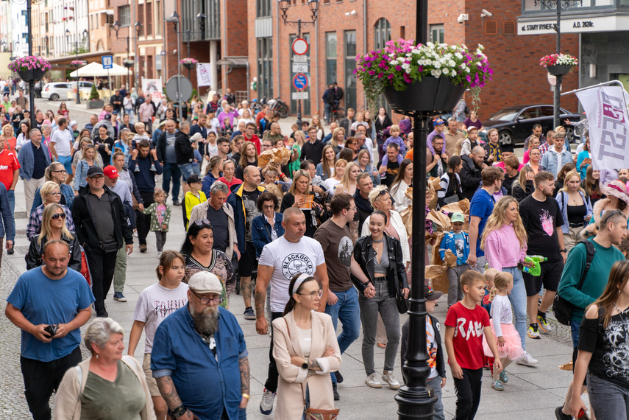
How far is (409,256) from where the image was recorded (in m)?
8.88

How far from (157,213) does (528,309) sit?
670 centimetres

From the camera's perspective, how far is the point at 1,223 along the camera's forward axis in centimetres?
1062

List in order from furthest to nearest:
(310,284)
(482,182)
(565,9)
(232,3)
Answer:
(232,3), (565,9), (482,182), (310,284)

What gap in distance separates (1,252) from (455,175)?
639 cm

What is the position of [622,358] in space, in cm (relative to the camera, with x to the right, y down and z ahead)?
(205, 99, 551)

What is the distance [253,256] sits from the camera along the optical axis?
10234mm

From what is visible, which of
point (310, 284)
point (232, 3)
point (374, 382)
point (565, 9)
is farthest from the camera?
point (232, 3)

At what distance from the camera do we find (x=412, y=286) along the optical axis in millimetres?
6520

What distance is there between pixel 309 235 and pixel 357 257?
2790 mm

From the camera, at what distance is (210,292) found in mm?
5168

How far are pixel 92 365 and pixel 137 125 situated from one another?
13083 mm

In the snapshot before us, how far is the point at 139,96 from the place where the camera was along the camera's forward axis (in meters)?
42.8

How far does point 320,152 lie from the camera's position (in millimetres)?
16625

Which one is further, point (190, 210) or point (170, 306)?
point (190, 210)

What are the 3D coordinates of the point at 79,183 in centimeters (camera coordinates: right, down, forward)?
(-387, -43, 1361)

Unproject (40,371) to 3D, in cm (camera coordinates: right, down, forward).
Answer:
(-210, 123, 632)

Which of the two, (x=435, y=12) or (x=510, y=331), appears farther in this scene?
(x=435, y=12)

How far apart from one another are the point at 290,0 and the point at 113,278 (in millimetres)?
30312

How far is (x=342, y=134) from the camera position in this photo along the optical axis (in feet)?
53.0

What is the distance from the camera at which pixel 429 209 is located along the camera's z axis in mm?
11055

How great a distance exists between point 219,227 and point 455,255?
9.35ft

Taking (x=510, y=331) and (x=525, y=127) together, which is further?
(x=525, y=127)
